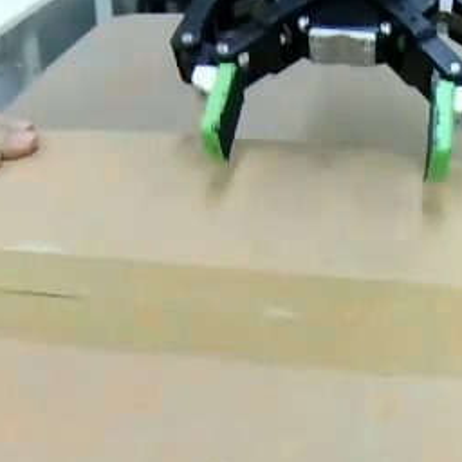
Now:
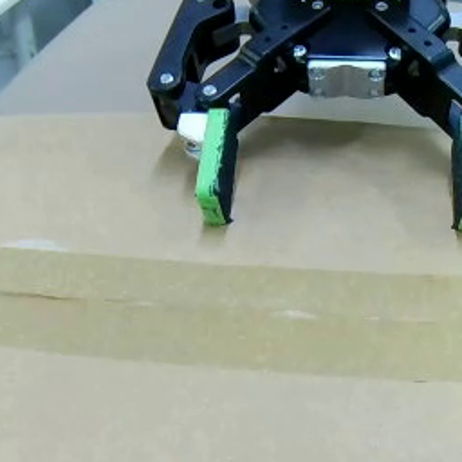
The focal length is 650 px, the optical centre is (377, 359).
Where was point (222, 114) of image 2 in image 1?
moved
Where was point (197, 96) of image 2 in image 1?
moved
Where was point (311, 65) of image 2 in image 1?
moved
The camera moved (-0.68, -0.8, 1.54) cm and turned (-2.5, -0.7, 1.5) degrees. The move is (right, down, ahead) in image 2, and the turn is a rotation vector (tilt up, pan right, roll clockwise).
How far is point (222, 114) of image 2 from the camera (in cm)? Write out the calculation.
Same point in image 1: it moved, so can't triangulate
Depth: about 22.2 cm
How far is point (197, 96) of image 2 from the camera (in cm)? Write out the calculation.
Same point in image 1: it moved, so can't triangulate
Depth: about 22.7 cm
